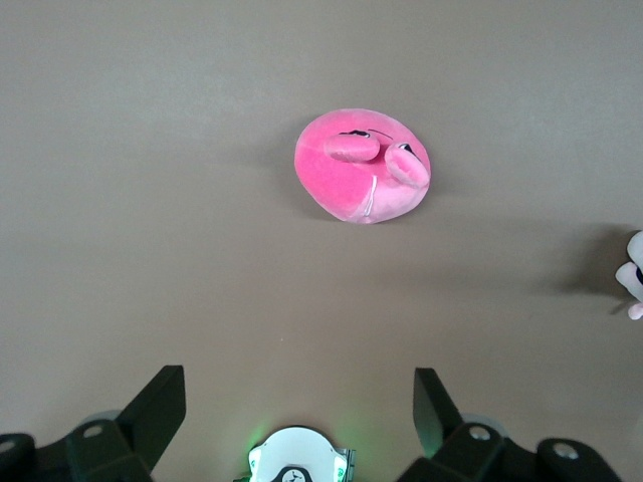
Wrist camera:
How much more distant than the spot at column 492, row 162 is the spot at column 39, row 338? Report lengths in centimeters. Answer: 11.1 cm.
the camera and the spot at column 547, row 396 less than 200 cm apart? Answer: Yes.
need distance the spot at column 481, row 106 to the spot at column 406, row 287
Report lengths in centimeters. Answer: 29.9 cm.
Tell me if the spot at column 481, row 106 is nearer to the camera than 90 cm. Answer: Yes.
